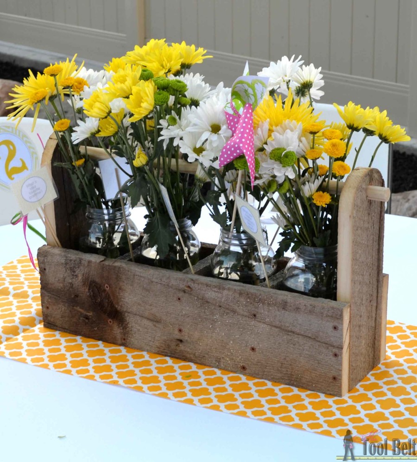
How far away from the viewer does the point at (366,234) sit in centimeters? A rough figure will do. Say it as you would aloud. One hundred sixty-seven centimetres.
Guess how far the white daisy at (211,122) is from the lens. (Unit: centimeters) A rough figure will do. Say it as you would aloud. One hundred sixty-four centimetres.
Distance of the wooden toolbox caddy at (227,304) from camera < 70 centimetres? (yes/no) No.
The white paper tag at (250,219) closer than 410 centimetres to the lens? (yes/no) Yes.
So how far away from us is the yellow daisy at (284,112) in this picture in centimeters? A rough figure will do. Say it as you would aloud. One hundred sixty-two centimetres.
